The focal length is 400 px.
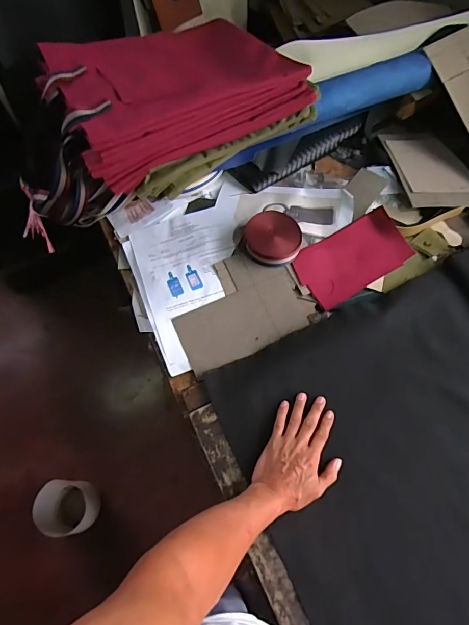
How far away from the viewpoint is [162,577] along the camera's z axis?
0.313m

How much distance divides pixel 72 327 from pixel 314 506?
1.431 meters

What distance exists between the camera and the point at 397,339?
2.207 ft

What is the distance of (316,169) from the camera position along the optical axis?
920 millimetres

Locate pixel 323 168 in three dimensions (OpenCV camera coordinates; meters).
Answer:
(0.207, -0.332, 0.922)

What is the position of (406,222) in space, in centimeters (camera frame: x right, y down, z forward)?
(36.1, -18.9, 83.8)

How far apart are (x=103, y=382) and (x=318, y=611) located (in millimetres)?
1268

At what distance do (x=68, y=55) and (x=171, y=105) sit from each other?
0.286m

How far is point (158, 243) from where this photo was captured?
79.8 cm

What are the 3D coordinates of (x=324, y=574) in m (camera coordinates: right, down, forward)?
(0.121, 0.353, 0.539)

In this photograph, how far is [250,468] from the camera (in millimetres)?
598

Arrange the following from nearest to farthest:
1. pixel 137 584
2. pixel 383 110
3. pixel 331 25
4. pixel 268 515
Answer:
pixel 137 584 → pixel 268 515 → pixel 383 110 → pixel 331 25

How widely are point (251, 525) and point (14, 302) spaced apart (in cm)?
166.7

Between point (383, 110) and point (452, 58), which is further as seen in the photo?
point (383, 110)

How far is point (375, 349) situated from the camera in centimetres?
66.5

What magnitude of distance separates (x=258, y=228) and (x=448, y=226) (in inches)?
16.00

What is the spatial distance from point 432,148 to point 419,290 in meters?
0.432

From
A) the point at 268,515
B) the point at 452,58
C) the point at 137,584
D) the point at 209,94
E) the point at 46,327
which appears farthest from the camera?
the point at 46,327

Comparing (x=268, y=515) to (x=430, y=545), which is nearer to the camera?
(x=268, y=515)

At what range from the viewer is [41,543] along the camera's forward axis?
1.395m

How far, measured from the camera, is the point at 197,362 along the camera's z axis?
69.6 cm

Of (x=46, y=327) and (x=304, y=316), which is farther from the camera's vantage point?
(x=46, y=327)

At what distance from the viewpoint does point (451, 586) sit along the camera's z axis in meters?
0.553
